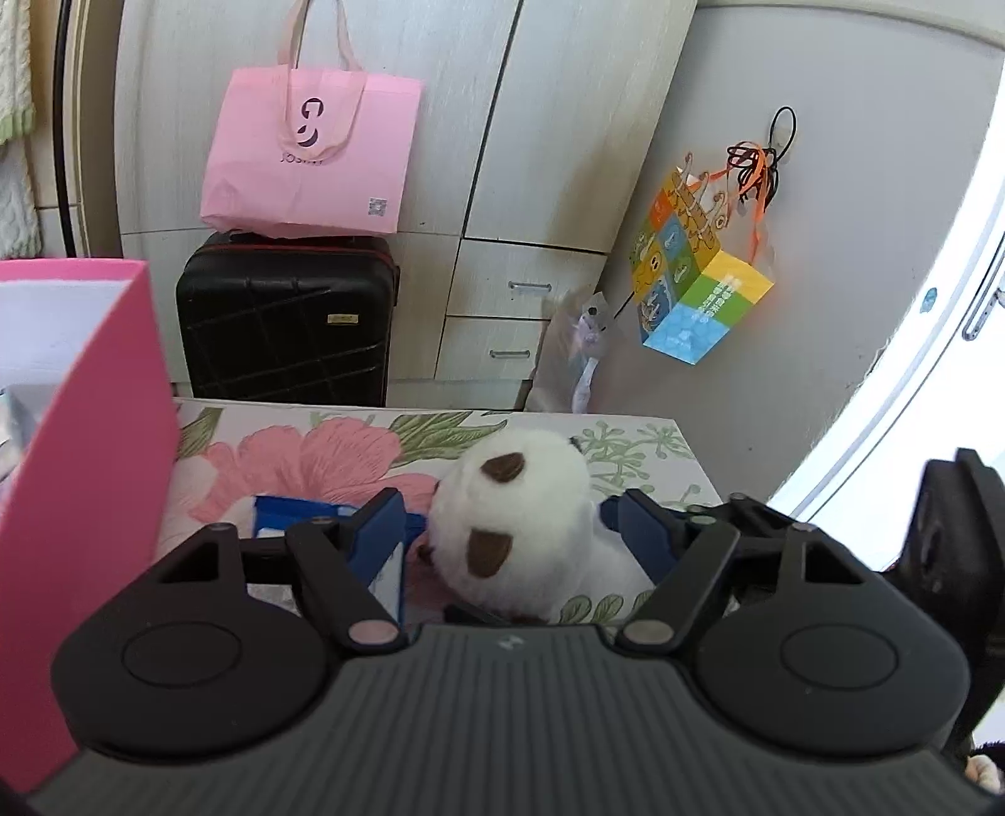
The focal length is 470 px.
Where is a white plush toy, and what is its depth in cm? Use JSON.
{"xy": [521, 542], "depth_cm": 17.0}
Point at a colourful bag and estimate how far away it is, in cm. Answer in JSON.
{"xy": [692, 287], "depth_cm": 58.4}
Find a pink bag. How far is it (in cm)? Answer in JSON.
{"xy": [308, 154], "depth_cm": 57.9}
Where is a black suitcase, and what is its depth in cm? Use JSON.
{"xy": [281, 321], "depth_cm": 63.2}
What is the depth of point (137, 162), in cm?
55.8
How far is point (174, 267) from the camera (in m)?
0.717
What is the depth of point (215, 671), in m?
0.045
